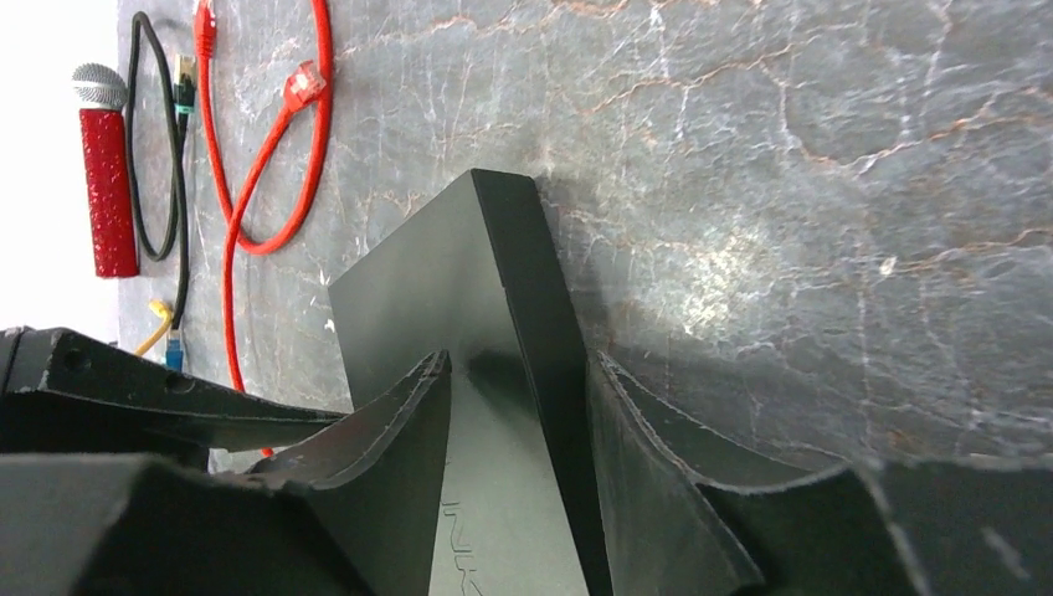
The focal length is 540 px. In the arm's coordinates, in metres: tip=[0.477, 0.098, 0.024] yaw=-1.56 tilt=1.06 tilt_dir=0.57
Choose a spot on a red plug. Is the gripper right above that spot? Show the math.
Red plug: pixel (304, 86)
Spot straight below the gripper: (519, 361)
Error right in the picture: about -0.150 m
Error up in the picture: about 0.114 m
Picture right, in the arm's axes = (cos(yaw), sin(yaw)) = (cos(-1.56), sin(-1.56)) = (0.011, -1.000)
Picture up, in the arm's axes = (-sin(yaw), cos(yaw)) = (1.000, 0.011)
Move = error right * picture right + error up * picture up = -0.150 * (0.011, -1.000) + 0.114 * (1.000, 0.011) = (0.112, 0.151) m
Goal = tip + move = (0.477, 0.098) + (0.112, 0.151) = (0.589, 0.249) m
Length of the move = sqrt(0.112^2 + 0.151^2) = 0.188 m
Lined up (within 0.02 m)? 0.188 >= 0.02, so no
